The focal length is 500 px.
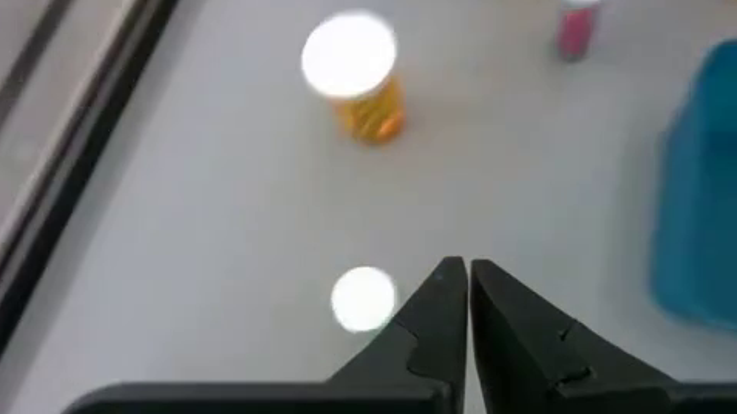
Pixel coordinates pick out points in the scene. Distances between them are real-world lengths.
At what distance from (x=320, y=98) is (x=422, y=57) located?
0.065 metres

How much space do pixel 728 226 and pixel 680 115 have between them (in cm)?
6.4

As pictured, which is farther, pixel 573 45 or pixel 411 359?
pixel 573 45

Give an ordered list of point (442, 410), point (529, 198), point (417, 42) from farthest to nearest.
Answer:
point (417, 42) → point (529, 198) → point (442, 410)

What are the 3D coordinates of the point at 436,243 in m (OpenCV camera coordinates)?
(0.037, 0.019, 0.264)

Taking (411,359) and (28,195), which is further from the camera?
(28,195)

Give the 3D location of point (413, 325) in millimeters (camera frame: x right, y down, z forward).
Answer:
(7, 17, 74)

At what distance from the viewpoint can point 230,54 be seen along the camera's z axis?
0.321m

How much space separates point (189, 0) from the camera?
1.108 ft

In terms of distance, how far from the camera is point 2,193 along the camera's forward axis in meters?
0.320

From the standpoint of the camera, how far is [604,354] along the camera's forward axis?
0.204 ft

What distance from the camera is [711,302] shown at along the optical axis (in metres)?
0.228

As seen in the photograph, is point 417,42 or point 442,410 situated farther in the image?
point 417,42

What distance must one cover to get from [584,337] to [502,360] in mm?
14

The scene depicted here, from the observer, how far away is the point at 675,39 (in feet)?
0.877

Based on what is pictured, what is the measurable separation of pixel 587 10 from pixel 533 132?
68mm

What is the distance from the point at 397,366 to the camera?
0.062 m

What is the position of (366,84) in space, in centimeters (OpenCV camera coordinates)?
(0.0, -5.6, 22.7)

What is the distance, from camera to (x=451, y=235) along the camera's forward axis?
10.38 inches

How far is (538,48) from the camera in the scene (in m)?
0.283

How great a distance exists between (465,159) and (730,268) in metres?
0.144

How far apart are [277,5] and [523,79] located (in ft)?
0.537

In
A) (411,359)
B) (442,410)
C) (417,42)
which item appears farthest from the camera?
(417,42)
